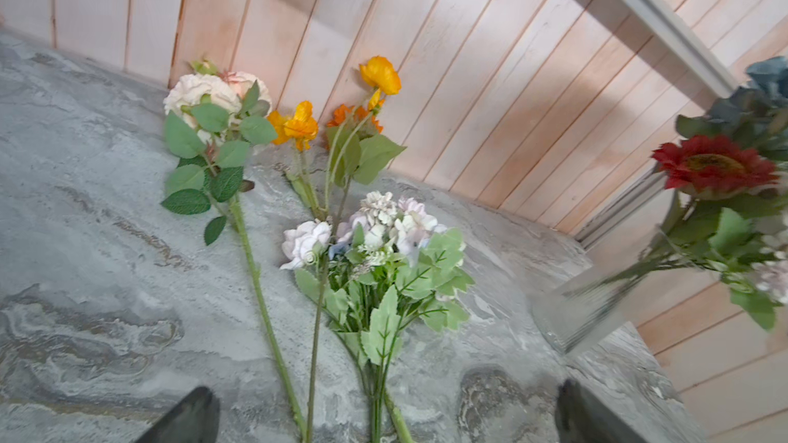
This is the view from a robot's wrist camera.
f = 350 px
How far is the green stem @ (233, 204) from the end effector fingertips? Give it in millimetres. Approximately 303 mm.
From the jaws, how far left or right is the red bloom? Give it in millimetres. 330 mm to the right.
From the fingertips, how far forward (along the gripper axis) is the red bloom? Give it in millimetres. Approximately 263 mm.
